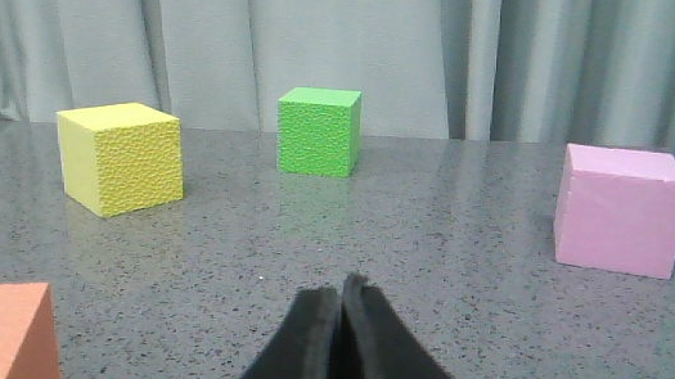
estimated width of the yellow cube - 3 inches.
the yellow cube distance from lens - 16 inches.
